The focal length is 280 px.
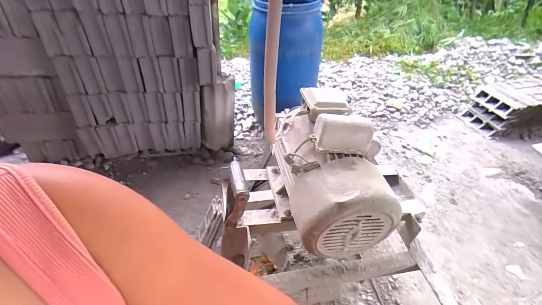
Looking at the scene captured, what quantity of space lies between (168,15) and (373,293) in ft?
5.54

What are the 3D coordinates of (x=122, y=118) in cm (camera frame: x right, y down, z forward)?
(-91.4, -20.9, 171.0)

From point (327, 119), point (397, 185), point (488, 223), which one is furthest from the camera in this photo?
point (488, 223)

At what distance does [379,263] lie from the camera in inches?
36.57

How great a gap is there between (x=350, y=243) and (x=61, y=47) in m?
1.64

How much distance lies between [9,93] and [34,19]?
1.441 feet

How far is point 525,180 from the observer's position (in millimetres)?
2102

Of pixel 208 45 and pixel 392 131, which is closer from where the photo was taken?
pixel 208 45

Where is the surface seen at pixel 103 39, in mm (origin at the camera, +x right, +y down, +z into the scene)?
(-848, -571, 1413)

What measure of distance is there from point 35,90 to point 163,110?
2.164ft

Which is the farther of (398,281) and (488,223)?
(488,223)

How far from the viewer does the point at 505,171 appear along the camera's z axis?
216.4 centimetres

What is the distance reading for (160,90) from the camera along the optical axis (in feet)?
5.38

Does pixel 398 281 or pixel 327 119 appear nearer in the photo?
pixel 327 119

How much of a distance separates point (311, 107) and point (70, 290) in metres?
0.69

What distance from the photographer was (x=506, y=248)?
1644 millimetres

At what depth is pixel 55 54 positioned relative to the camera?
1444mm

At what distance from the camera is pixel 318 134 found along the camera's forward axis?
0.71m

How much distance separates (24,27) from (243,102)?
1712mm

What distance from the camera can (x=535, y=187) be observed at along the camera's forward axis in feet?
6.68

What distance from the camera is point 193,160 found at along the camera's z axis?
79.68 inches

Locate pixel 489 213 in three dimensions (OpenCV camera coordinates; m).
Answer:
(1.442, 0.400, 1.836)

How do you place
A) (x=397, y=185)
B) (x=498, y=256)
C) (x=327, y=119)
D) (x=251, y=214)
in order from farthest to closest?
(x=498, y=256), (x=397, y=185), (x=251, y=214), (x=327, y=119)
